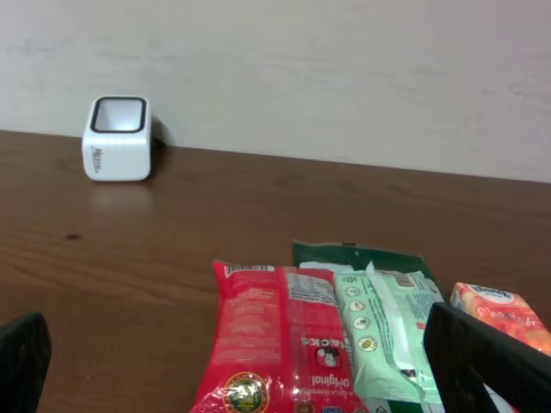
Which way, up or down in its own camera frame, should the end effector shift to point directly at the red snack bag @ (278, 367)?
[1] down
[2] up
1
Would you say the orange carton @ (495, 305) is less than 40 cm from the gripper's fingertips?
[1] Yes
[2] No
1
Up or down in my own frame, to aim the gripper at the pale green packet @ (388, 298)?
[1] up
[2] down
2
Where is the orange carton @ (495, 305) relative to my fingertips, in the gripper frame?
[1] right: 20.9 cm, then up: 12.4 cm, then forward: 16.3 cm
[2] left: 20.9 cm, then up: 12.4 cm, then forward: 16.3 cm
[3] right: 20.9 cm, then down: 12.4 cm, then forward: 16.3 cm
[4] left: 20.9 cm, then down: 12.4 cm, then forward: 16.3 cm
3
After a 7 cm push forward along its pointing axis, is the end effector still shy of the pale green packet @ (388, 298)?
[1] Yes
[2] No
1
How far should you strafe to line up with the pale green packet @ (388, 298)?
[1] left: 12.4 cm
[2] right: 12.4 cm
2
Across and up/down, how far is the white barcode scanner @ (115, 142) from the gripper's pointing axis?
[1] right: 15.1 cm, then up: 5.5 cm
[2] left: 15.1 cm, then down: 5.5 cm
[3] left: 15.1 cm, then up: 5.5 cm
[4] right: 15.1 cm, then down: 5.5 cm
2
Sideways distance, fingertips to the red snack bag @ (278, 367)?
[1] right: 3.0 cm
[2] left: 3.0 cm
1
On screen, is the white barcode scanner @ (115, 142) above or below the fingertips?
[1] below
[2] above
2
